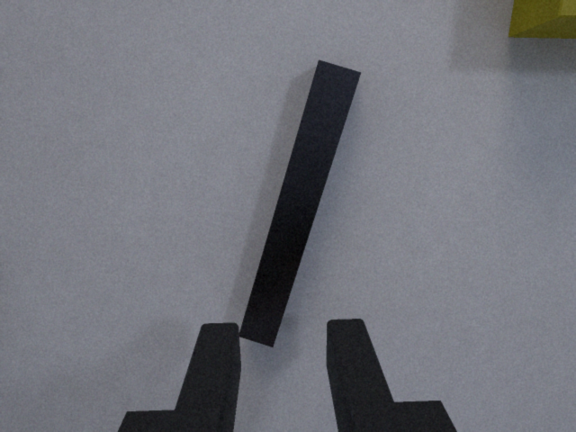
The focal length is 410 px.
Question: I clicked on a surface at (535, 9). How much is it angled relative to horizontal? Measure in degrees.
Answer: 90 degrees

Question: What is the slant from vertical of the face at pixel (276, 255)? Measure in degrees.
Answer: 90 degrees

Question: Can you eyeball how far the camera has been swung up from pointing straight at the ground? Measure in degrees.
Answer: 16 degrees

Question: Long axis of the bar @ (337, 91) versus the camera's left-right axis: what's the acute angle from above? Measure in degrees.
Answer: 74 degrees

